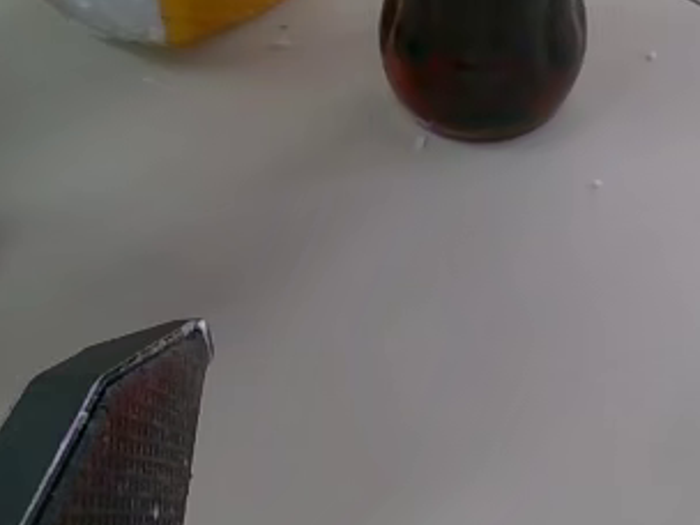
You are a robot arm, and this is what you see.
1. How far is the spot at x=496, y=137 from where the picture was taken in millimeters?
253mm
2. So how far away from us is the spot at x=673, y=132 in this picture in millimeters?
259mm
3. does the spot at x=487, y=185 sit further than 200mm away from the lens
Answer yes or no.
Yes
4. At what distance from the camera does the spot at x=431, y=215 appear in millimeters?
245mm
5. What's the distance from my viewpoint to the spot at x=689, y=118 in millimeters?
262mm
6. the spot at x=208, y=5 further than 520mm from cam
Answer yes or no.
No
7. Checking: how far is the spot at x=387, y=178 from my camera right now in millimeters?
254mm
